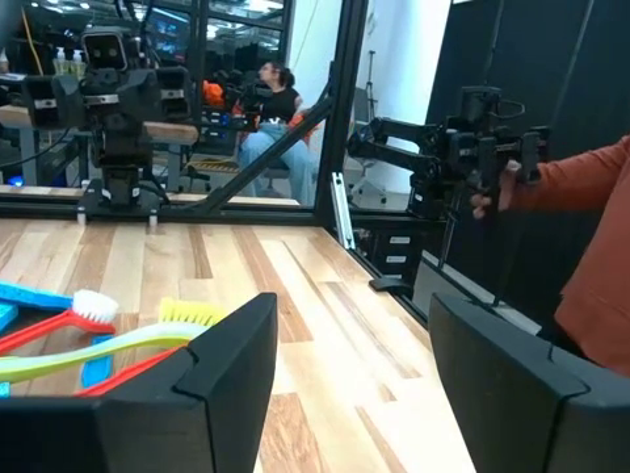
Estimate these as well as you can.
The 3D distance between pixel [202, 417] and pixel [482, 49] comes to 9.5 ft.
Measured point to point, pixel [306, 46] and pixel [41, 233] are 13.9 ft apart.
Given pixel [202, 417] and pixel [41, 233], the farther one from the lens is pixel [41, 233].
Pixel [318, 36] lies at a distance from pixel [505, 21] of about 7.5 ft.
